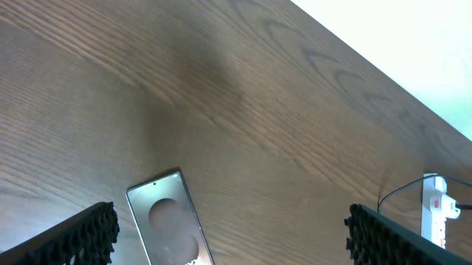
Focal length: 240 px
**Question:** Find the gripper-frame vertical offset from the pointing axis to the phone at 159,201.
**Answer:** down by 6.5 in

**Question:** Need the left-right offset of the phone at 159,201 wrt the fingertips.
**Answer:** left by 4.4 in

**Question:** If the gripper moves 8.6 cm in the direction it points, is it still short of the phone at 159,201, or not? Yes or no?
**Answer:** yes

